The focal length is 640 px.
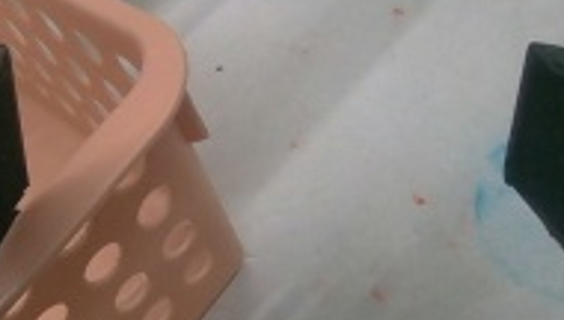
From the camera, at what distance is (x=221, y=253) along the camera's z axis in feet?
0.53

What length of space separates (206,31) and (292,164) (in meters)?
0.07

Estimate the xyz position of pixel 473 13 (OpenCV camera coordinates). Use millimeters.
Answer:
(61, -47, 209)

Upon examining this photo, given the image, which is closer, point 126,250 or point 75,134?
point 126,250

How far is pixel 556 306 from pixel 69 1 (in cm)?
12.8

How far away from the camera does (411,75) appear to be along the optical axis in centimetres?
20.1

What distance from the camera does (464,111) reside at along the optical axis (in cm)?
18.9

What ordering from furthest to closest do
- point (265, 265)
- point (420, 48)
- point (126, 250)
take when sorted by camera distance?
point (420, 48), point (265, 265), point (126, 250)

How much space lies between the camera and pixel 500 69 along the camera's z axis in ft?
0.64

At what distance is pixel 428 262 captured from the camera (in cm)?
16.8

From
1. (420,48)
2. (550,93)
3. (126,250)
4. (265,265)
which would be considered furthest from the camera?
(420,48)

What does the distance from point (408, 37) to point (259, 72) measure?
5.0 centimetres

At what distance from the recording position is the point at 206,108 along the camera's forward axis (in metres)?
0.21

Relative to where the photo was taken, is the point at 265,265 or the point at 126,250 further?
the point at 265,265

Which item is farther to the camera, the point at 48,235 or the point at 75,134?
the point at 75,134

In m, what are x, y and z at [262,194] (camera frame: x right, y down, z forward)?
(-0.006, 0.010, 0.189)

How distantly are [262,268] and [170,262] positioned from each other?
0.04 m

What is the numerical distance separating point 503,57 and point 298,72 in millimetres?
63

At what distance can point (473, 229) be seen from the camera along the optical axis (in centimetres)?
17.0

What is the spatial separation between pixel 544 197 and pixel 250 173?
106 mm

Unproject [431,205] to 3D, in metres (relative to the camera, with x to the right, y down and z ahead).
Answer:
(0.040, 0.012, 0.176)

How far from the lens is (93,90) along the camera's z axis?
160 mm

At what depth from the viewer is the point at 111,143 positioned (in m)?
0.10
